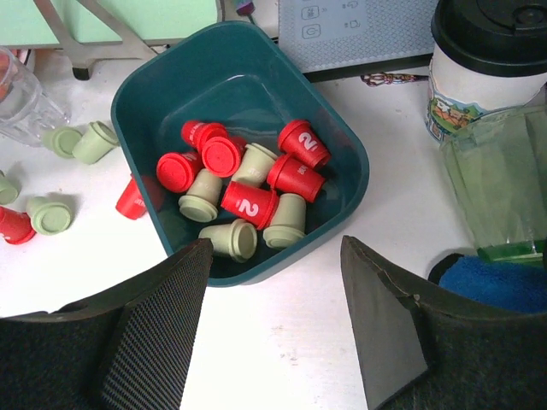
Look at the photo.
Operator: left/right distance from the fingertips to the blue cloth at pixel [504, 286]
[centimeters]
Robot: Right by 16.7 cm
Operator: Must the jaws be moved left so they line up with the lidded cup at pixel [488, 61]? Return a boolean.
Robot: False
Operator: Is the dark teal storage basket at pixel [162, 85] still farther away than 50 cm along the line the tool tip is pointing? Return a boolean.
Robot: False
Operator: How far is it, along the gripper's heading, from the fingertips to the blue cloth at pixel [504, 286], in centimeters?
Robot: 2.6 cm
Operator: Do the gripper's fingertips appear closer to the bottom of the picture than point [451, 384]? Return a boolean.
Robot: False
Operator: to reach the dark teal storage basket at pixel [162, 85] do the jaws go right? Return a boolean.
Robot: False
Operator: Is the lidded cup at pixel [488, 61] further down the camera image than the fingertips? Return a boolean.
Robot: False
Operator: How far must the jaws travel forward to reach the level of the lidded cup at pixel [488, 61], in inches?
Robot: 4.3 in
